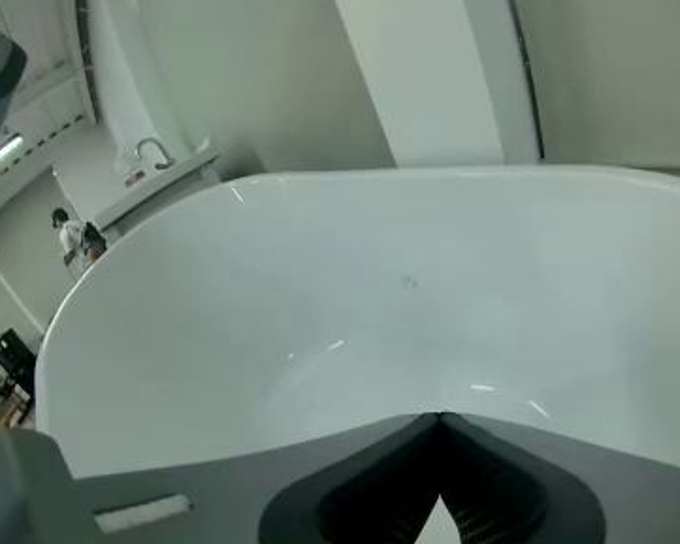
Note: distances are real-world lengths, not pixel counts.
What distance separates point (323,14) from point (189,258)?
roughly 74.9cm
I need to know: is the basin at (498,272) over 72cm from the camera? Answer yes or no.
no
I'd like the distance from the camera to point (217,219).
roughly 88.4cm
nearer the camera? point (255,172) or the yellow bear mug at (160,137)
not in view
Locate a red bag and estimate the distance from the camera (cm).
no red bag in this image
